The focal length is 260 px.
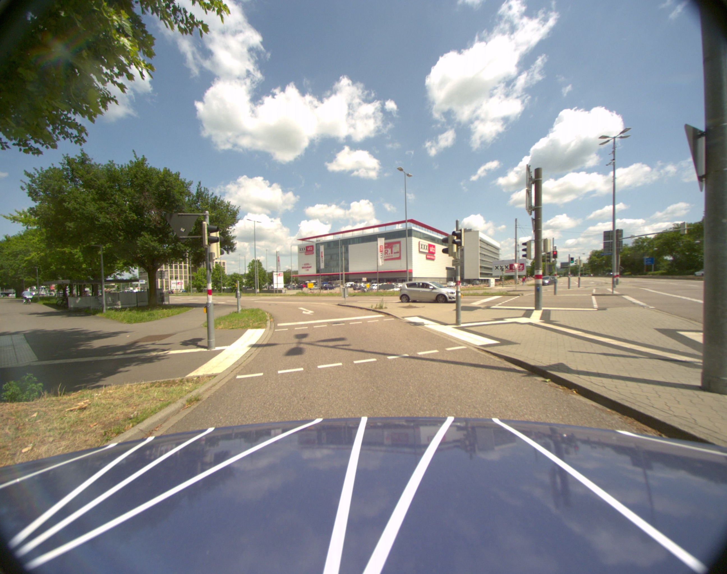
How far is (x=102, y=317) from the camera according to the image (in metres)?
16.2

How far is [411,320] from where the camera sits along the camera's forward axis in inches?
441

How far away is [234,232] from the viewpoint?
77.7ft

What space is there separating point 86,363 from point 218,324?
4859 mm

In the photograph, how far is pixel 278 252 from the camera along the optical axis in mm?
67114

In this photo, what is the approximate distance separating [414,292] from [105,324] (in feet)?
57.6

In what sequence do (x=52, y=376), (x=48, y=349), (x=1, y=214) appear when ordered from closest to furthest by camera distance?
1. (x=52, y=376)
2. (x=48, y=349)
3. (x=1, y=214)

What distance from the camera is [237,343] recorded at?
25.5 ft

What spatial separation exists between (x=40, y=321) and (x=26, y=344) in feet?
28.8

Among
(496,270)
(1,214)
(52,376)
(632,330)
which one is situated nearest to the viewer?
(52,376)

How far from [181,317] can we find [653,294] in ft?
102

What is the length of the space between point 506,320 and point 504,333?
2605mm

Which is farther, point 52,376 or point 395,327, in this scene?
point 395,327

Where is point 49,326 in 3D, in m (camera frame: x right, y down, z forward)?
(-16.17, 1.86, 13.08)

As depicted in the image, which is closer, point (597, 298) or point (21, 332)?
point (21, 332)

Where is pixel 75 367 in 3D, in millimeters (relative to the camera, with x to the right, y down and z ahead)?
(-6893, 1837, 6071)

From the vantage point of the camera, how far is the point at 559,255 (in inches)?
721

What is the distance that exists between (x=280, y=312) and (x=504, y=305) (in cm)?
1383

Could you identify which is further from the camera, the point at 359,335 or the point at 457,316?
the point at 457,316

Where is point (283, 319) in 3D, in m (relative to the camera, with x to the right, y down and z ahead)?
(-4.25, 1.54, 13.30)

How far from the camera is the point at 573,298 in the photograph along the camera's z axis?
1669 centimetres

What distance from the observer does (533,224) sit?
36.5 feet

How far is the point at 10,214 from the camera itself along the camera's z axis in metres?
29.3
